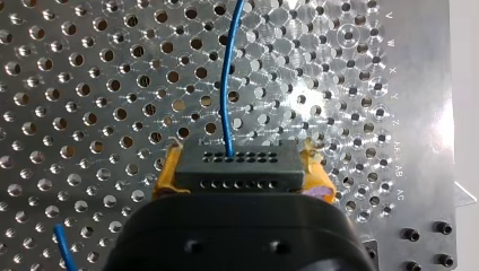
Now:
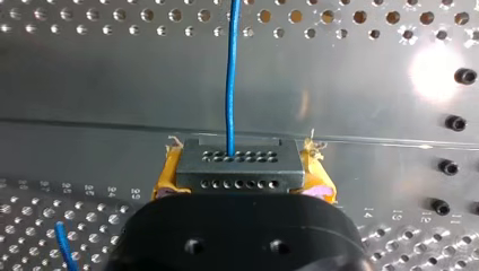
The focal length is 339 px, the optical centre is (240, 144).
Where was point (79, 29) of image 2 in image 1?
out of view
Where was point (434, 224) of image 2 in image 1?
out of view
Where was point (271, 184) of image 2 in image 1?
moved
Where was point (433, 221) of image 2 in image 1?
out of view
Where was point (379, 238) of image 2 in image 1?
out of view
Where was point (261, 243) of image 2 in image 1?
on the gripper
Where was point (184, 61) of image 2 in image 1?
out of view
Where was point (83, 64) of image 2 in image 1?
out of view
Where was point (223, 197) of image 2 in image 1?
on the gripper
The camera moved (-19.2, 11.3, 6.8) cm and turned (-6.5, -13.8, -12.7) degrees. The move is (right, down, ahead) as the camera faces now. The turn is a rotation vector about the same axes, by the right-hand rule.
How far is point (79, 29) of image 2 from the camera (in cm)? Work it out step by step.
Match in image 1: out of view, so can't triangulate
Estimated depth ≈ 26.6 cm
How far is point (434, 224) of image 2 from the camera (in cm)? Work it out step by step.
Match in image 1: out of view, so can't triangulate
Estimated depth ≈ 26.5 cm
